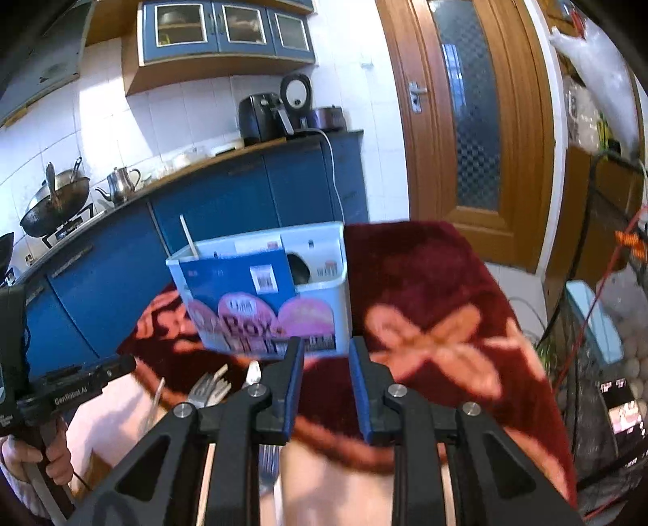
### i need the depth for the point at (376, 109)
46.1 inches

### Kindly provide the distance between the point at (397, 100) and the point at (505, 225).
36.4 inches

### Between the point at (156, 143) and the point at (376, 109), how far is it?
47.5 inches

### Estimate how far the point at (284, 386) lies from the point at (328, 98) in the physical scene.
66.6 inches

